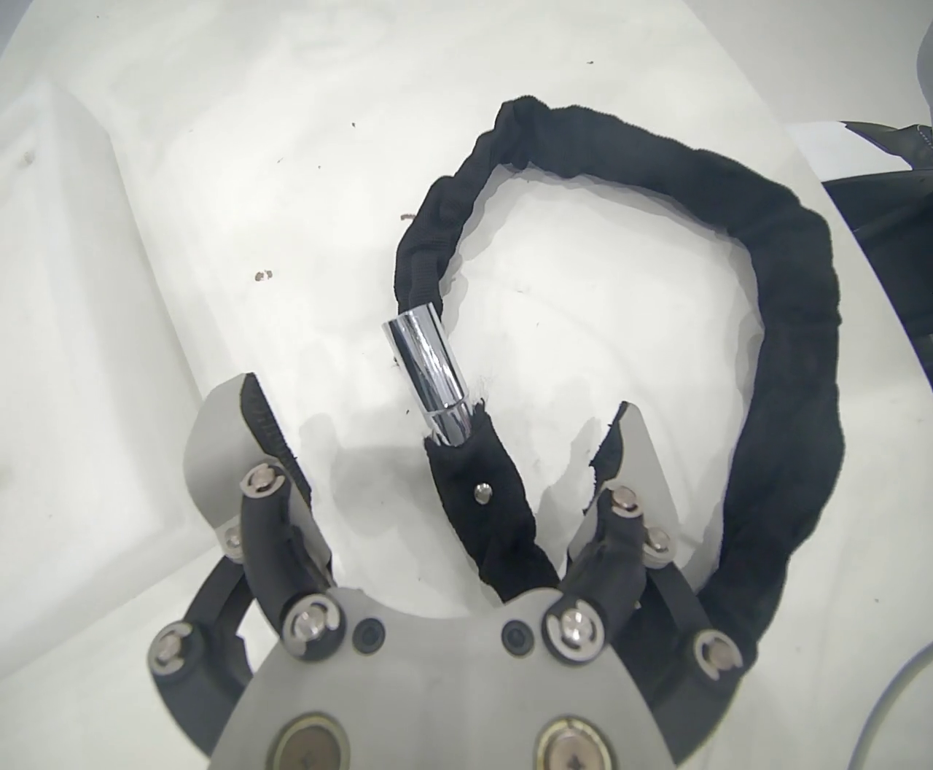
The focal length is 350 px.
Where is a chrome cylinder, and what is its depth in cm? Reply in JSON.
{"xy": [416, 335], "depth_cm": 11.2}
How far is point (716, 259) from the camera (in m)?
0.154
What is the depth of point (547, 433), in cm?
14.2
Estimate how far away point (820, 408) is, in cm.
10.8
